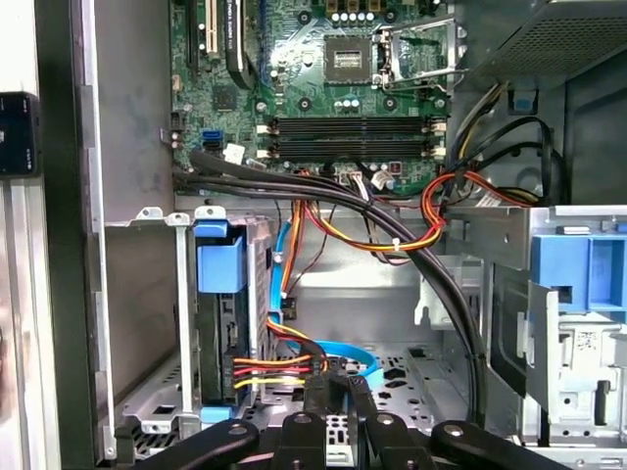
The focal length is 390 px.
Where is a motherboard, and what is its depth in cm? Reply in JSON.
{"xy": [284, 88], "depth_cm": 34.3}
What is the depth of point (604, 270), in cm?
19.8
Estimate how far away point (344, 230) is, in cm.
36.9
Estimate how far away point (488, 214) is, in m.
0.249
